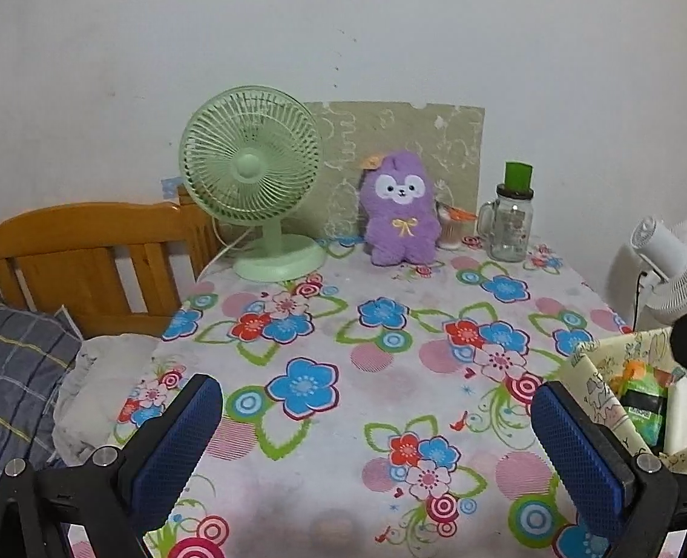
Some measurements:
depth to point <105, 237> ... 74.7 cm
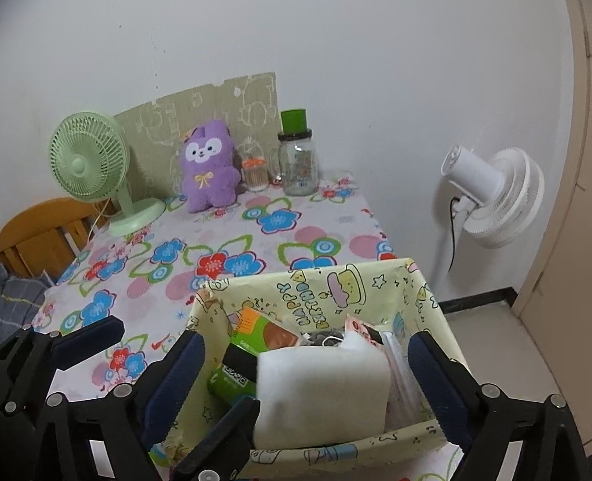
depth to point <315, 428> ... 13.1 cm
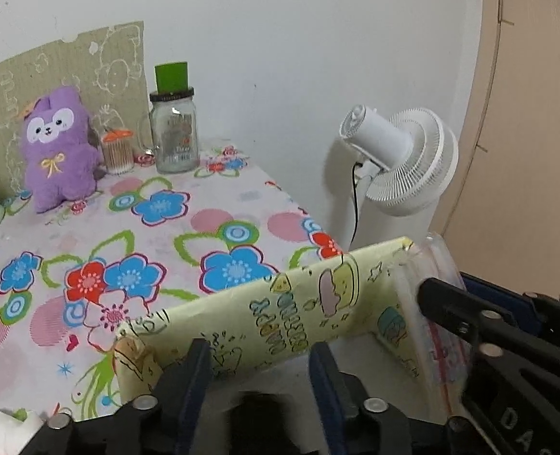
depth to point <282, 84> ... 62.2 cm
